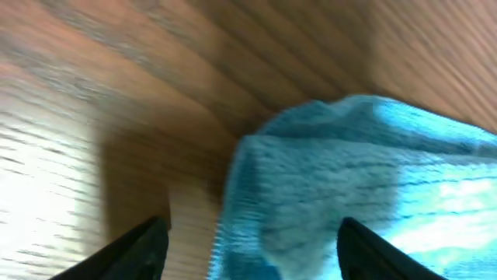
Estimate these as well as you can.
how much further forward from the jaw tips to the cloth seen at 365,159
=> 4 cm
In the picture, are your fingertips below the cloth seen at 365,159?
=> yes
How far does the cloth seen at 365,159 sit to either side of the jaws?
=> right by 6 cm
